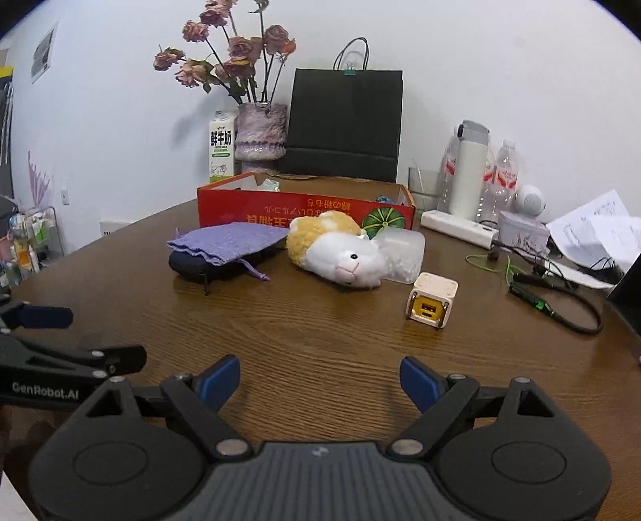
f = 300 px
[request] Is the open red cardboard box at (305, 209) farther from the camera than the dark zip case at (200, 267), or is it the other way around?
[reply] The open red cardboard box.
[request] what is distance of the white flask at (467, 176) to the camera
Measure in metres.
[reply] 0.53 m.
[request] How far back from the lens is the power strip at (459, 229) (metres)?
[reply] 0.51 m.
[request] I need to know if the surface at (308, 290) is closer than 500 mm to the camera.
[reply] Yes.
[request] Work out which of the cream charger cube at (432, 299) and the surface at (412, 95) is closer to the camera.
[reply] The cream charger cube at (432, 299).
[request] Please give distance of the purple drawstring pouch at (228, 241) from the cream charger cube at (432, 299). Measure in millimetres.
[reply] 225 mm.
